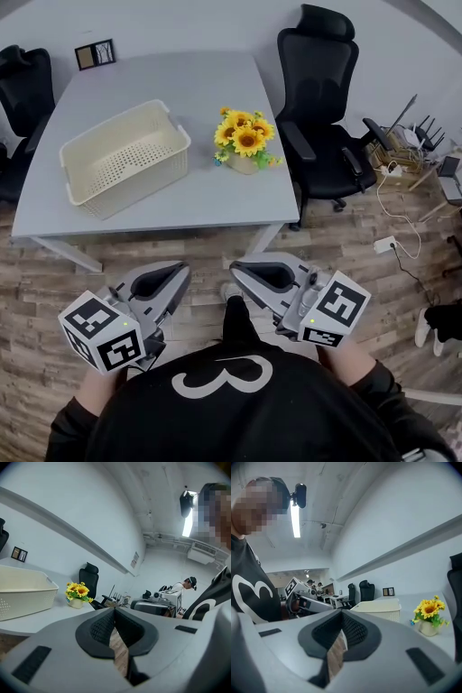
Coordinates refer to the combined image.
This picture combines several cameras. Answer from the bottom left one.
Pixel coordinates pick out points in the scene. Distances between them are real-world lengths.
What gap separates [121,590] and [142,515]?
8.467 feet

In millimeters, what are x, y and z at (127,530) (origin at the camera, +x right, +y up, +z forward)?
(297, 1201, 1507)

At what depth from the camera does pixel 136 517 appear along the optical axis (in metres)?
1.602

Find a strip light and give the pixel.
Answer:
(188, 525)

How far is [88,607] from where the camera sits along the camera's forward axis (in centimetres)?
52.8

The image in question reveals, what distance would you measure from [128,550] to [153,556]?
1.517m

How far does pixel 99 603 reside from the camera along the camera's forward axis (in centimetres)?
127.4

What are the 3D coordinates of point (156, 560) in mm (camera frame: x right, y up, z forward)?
(1709, 693, 2519)

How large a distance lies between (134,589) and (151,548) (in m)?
2.031

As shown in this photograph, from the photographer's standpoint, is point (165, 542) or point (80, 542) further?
point (165, 542)

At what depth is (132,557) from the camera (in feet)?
6.908

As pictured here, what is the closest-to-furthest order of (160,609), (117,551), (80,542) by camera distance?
(160,609)
(80,542)
(117,551)

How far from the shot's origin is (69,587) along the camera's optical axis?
411mm

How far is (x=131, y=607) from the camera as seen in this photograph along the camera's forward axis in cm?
17.1

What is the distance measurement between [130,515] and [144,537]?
1.200 meters

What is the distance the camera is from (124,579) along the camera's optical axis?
2413 millimetres

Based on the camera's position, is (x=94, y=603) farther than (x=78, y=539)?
Yes

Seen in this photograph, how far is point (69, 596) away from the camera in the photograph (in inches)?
14.88
